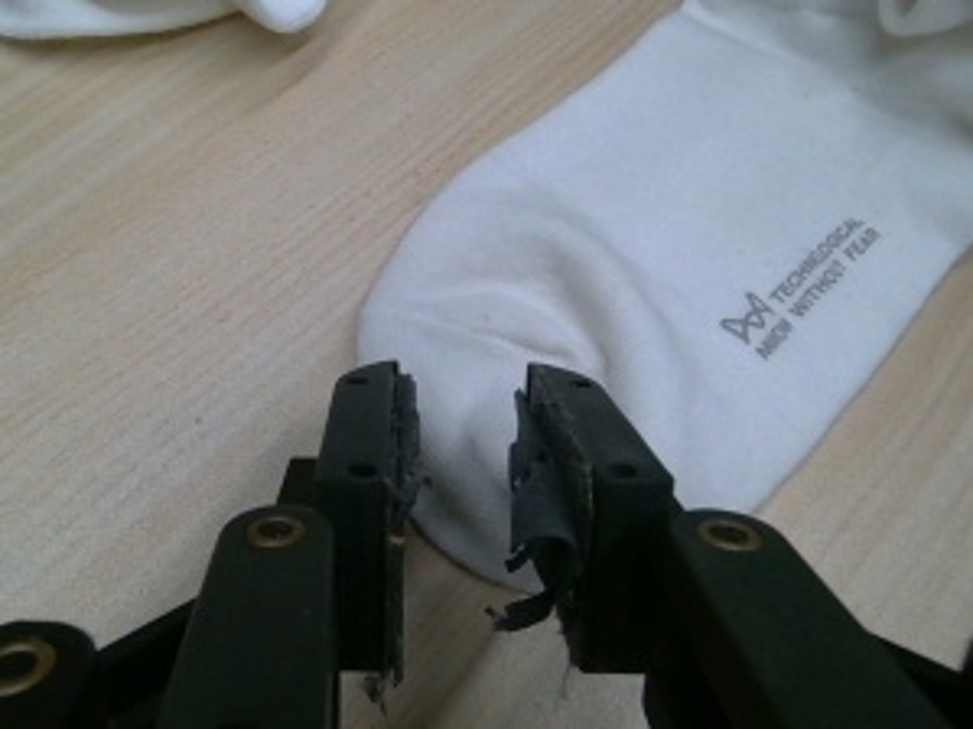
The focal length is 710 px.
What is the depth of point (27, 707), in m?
0.048
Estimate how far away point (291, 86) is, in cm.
15.0
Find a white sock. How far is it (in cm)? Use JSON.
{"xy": [698, 242], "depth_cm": 13.8}
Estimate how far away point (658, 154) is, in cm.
14.7
